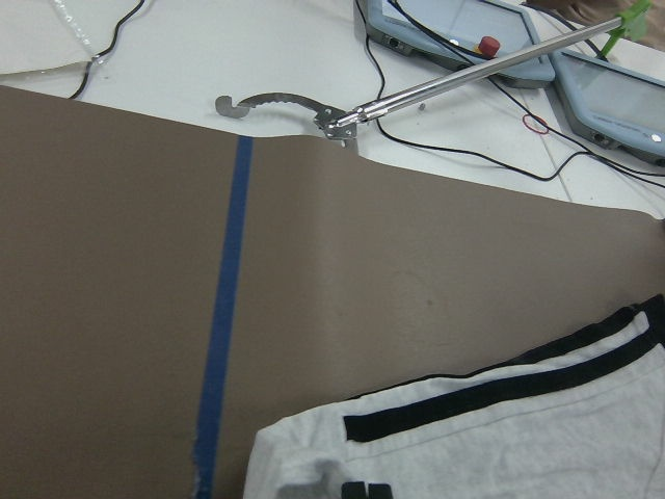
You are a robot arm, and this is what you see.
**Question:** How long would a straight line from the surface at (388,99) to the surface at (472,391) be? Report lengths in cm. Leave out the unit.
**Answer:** 38.0

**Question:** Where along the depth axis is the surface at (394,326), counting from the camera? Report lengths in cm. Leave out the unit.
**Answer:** 27.6

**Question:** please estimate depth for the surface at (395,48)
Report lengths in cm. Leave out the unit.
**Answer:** 68.5

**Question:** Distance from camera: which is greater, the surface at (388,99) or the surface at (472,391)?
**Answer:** surface at (388,99)

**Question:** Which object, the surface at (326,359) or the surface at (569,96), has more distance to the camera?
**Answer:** surface at (569,96)

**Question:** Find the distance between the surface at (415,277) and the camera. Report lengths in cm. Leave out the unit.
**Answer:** 30.3

